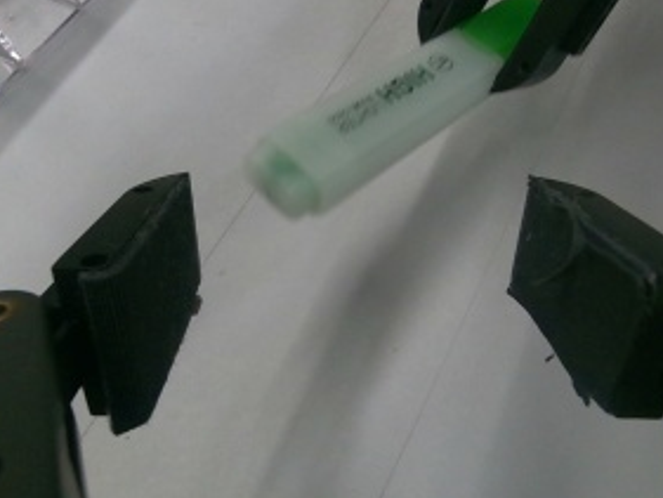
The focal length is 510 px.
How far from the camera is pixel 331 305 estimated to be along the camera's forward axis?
0.180 metres

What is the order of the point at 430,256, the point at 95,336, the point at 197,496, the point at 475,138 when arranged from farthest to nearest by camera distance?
1. the point at 475,138
2. the point at 430,256
3. the point at 197,496
4. the point at 95,336

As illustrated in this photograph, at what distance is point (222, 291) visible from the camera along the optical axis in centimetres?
18.3

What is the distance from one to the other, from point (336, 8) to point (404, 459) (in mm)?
198

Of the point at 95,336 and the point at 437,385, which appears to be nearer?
the point at 95,336

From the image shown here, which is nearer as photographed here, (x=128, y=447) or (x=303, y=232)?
(x=128, y=447)

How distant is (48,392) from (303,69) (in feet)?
0.634

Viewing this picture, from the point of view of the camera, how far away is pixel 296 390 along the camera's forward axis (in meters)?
0.167

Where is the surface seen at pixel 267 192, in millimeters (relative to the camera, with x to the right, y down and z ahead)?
(-15, -13, 123)

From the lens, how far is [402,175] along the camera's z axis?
0.201 m

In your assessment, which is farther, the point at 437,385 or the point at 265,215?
the point at 265,215

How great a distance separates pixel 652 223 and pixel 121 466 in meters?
0.201

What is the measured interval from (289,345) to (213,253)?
4.6 cm

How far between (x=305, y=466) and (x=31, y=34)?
0.230 meters

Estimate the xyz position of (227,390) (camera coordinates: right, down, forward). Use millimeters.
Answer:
(-34, 47, 168)

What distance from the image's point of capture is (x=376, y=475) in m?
0.155

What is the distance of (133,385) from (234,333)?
93 millimetres

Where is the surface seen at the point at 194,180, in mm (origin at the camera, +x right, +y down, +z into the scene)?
(-55, -27, 204)

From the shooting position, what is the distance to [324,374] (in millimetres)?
169

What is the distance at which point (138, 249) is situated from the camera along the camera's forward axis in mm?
84

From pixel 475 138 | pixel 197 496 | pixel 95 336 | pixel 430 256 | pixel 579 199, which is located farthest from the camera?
pixel 475 138

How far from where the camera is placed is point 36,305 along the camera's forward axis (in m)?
0.075

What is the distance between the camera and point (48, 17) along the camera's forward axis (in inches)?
9.60
